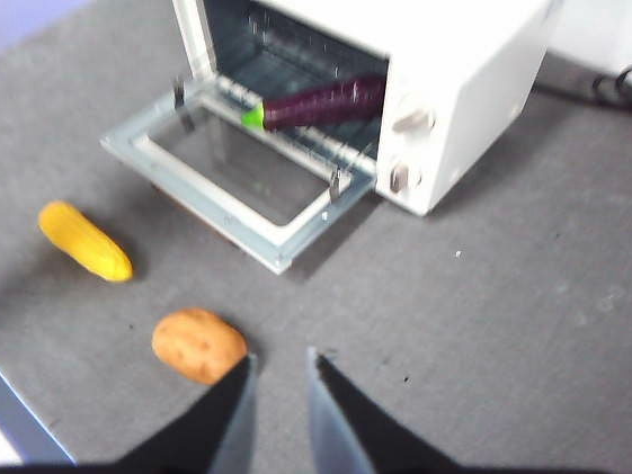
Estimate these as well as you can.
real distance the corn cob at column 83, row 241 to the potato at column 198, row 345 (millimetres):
186
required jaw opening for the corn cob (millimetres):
41
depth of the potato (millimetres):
448
